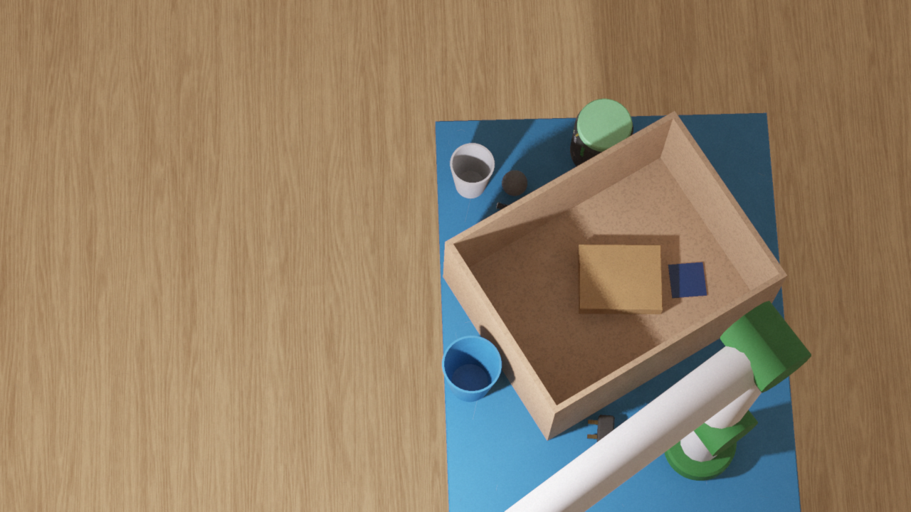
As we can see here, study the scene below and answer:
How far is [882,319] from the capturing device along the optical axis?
13.332 ft

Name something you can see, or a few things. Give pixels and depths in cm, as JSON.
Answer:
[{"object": "cup", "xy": [471, 367], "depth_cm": 329.7}]

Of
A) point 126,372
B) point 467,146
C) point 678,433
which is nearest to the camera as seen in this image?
point 678,433

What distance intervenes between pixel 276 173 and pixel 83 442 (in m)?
0.621

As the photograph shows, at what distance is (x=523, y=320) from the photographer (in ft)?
10.903

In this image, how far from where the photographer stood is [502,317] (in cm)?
332.4

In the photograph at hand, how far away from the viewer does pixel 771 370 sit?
276.3cm

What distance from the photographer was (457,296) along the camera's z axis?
3.324 meters

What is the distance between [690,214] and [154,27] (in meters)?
1.312

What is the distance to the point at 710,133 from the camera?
3.428 meters

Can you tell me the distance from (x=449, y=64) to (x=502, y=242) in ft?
3.100

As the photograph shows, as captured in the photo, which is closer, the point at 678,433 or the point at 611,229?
the point at 678,433

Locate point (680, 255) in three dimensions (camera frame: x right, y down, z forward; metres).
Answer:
(0.346, -0.001, 3.361)

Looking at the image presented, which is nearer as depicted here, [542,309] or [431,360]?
[542,309]

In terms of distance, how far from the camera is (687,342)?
10.510ft

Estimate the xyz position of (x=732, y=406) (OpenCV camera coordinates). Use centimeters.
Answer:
(37.4, 20.3, 294.7)

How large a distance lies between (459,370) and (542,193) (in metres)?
0.304

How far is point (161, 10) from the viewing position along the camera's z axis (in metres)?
4.224
